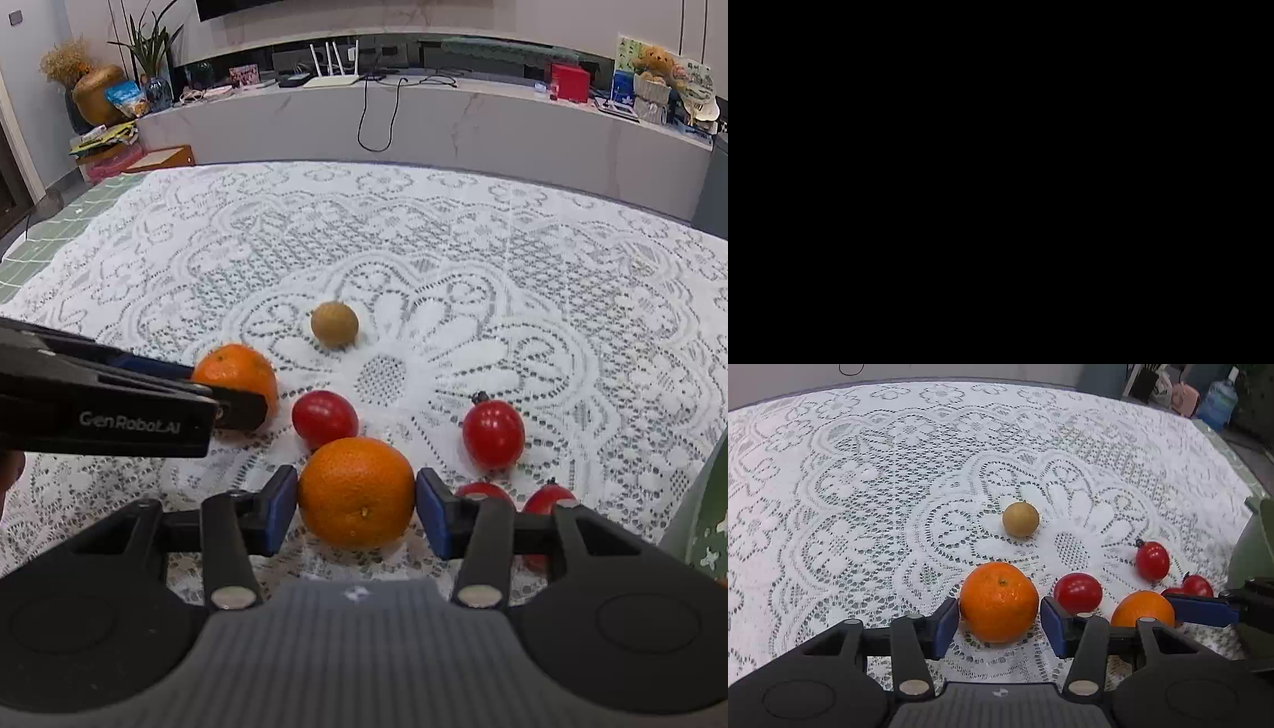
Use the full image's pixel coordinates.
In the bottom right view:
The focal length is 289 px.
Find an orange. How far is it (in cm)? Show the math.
Pixel: (998, 601)
Edge pixels: (967, 576), (1028, 631)
Size in pixels = sqrt((1028 - 967)^2 + (631 - 576)^2) = 82 px
True size: about 4.3 cm
Depth = focal length * true size / size in pixels = 289 * 4.3 / 82 = 15.2 cm
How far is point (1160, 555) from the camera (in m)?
0.20
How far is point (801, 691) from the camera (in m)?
0.05
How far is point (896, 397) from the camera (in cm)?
32.8
